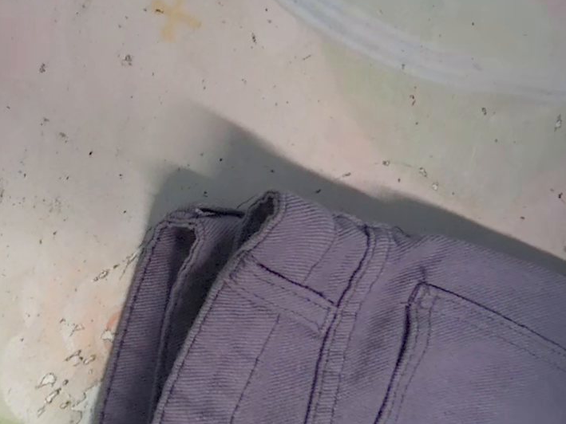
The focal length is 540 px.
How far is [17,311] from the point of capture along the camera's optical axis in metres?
0.197

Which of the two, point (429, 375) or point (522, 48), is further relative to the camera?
point (522, 48)

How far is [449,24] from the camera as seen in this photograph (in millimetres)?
316

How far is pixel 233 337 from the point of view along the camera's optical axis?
21.7 cm

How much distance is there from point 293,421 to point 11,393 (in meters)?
0.116

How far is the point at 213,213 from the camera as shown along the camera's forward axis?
9.47 inches

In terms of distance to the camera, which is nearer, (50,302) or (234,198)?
(50,302)

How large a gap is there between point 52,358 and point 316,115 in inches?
6.34

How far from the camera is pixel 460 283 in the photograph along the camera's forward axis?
0.277 m

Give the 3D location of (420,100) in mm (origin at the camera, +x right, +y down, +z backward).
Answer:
(63, -51, -303)

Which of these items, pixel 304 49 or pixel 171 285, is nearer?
pixel 171 285

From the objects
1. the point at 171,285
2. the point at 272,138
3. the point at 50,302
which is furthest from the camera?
the point at 272,138

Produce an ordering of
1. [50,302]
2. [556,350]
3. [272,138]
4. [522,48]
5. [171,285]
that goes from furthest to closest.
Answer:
[522,48] > [556,350] > [272,138] > [171,285] > [50,302]

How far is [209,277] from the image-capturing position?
22.6 centimetres

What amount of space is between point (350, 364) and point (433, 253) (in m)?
0.063

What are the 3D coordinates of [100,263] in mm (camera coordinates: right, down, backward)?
(-77, 21, -216)

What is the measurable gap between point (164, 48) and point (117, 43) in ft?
0.071

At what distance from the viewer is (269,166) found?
0.849ft

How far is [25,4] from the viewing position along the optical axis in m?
0.207

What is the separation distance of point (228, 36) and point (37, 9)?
8.8 cm

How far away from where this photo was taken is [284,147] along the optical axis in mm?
263

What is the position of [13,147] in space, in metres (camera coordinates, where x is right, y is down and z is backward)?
(-0.109, -0.025, -0.201)
